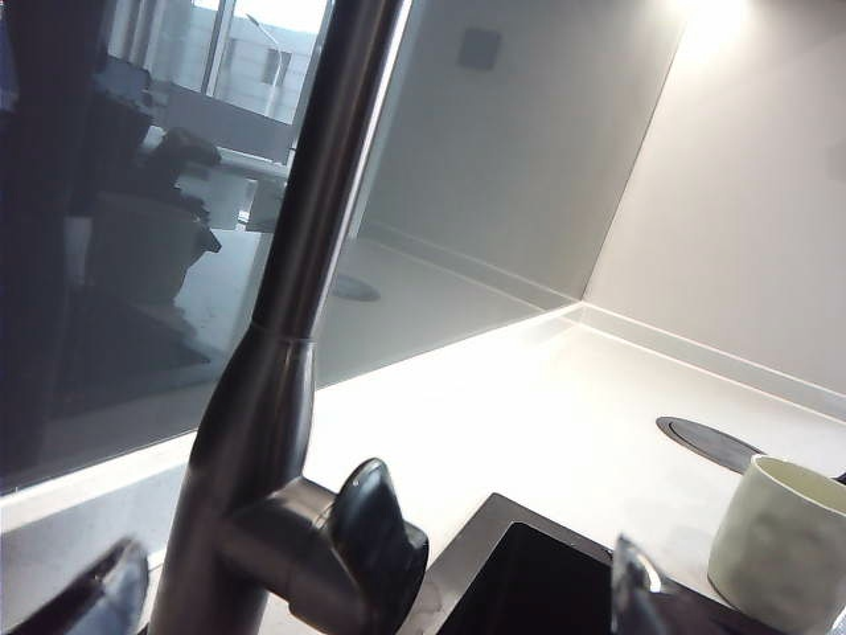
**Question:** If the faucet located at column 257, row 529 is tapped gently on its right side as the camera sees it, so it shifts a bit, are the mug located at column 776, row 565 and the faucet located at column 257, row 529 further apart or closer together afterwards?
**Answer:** further apart

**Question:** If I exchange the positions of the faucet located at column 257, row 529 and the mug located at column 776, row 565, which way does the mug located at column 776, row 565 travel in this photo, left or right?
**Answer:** left

